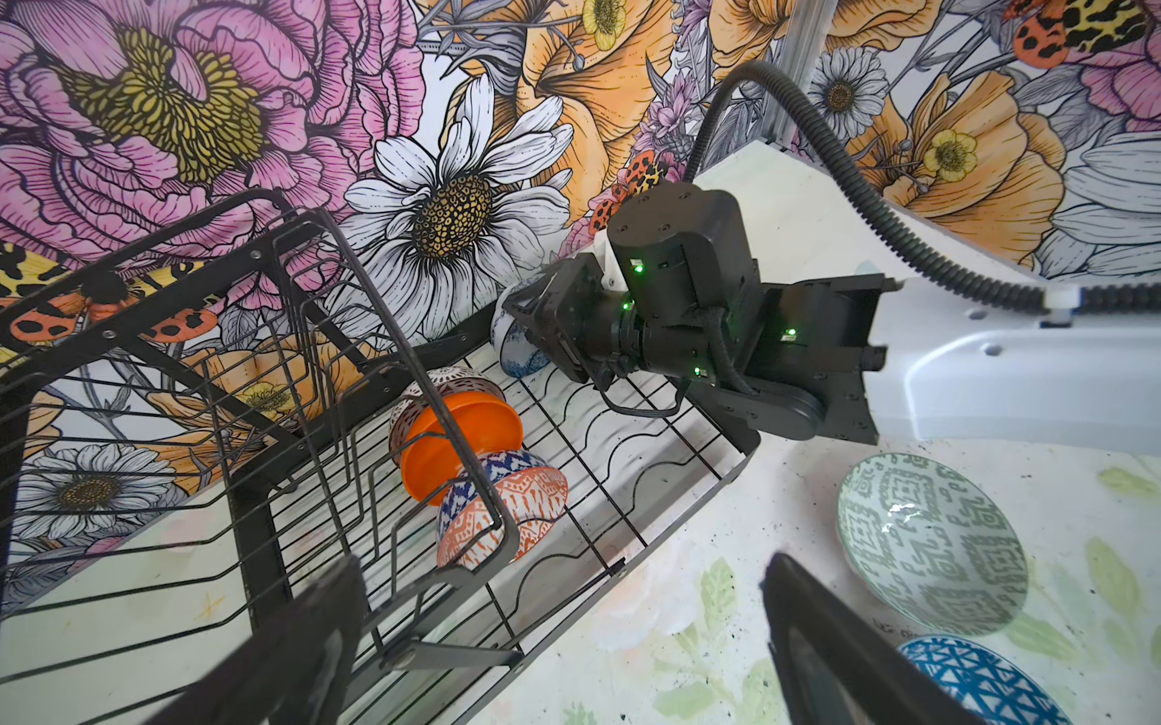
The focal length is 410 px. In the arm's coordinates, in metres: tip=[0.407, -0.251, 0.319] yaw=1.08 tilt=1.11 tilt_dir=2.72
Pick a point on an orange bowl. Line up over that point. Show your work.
Orange bowl: at (485, 416)
Going straight down, the gripper lands at: (612, 648)
Gap right in the picture ≈ -0.100 m
Gap up in the picture ≈ 0.163 m
Picture right, in the arm's axes = (cos(yaw), sin(yaw)) = (cos(1.08), sin(1.08)) = (0.471, 0.882)
Picture up, in the arm's axes = (-sin(yaw), cos(yaw)) = (-0.882, 0.471)
Move = gap right * picture right + gap up * picture up = -0.100 * (0.471, 0.882) + 0.163 * (-0.882, 0.471) = (-0.191, -0.011) m
New position = tip + move = (0.407, -0.251) + (-0.191, -0.011) = (0.216, -0.262) m
Distance to move = sqrt((-0.191)^2 + (-0.011)^2) = 0.191 m
Lined up already (within 0.02 m)? 0.191 >= 0.02, so no
